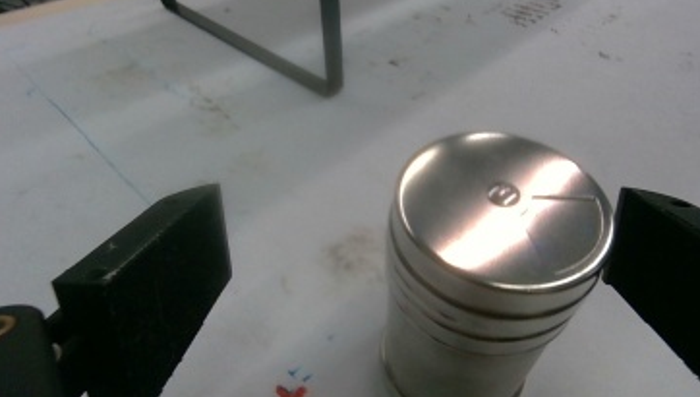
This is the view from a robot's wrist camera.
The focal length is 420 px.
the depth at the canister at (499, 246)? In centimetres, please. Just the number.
7.5
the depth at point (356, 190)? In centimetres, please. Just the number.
19.2
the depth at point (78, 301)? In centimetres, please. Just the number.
6.0
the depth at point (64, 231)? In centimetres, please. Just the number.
18.1
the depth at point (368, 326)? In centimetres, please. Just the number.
14.6
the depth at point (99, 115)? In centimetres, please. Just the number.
24.0
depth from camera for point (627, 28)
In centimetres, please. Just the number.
30.4
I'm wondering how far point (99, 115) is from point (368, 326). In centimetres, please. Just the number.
19.5
